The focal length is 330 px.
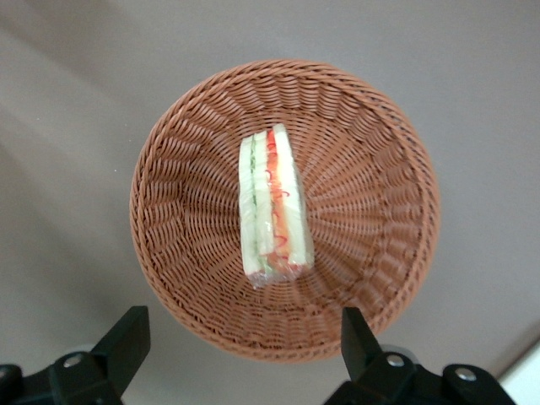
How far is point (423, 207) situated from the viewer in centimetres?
29.3

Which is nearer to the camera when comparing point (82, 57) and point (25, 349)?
point (82, 57)

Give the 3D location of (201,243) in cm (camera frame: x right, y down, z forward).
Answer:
(-7.9, 4.0, 36.3)

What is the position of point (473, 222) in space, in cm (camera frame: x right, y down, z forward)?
(21.7, 1.7, 35.0)

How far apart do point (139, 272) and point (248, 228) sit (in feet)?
0.669

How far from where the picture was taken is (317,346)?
0.328 metres

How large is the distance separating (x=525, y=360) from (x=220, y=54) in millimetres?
475

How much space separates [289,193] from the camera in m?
0.262

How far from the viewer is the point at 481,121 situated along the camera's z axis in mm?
333

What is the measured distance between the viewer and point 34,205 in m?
0.385

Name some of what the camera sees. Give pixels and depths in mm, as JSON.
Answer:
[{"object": "sandwich", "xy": [273, 207], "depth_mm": 256}, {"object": "basket", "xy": [186, 252], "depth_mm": 363}]

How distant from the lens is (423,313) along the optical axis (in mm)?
370

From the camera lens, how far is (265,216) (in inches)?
9.96

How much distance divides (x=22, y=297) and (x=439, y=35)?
22.10 inches

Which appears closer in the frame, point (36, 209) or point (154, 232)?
point (154, 232)

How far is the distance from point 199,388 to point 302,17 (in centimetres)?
44.4

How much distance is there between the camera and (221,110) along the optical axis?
1.051 ft

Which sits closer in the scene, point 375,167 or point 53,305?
point 375,167
